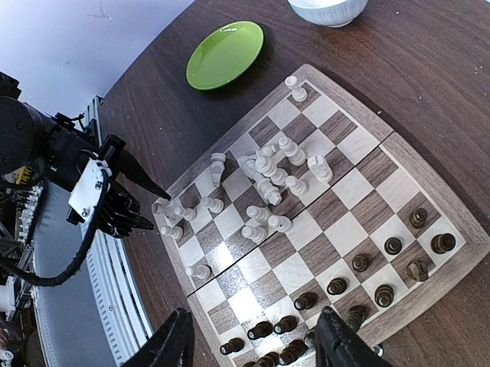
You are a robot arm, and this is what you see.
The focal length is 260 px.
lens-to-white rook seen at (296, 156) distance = 24.8 cm.
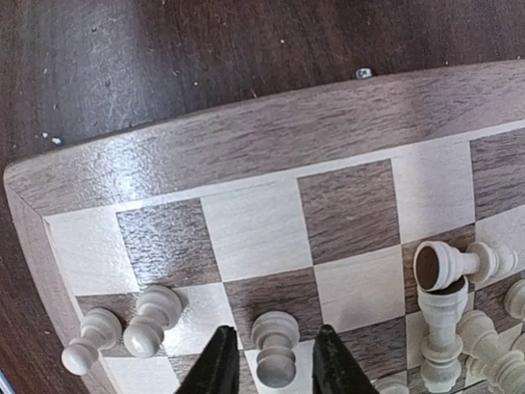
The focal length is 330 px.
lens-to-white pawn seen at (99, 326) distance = 9.6 cm.
